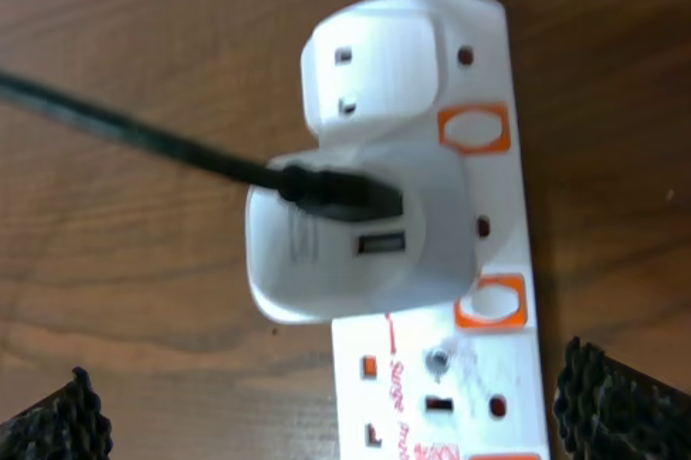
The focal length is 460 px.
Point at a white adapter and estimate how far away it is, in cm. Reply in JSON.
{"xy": [334, 270], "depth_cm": 12.4}
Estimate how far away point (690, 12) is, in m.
0.142
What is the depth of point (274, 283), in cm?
13.3
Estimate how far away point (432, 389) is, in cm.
14.5
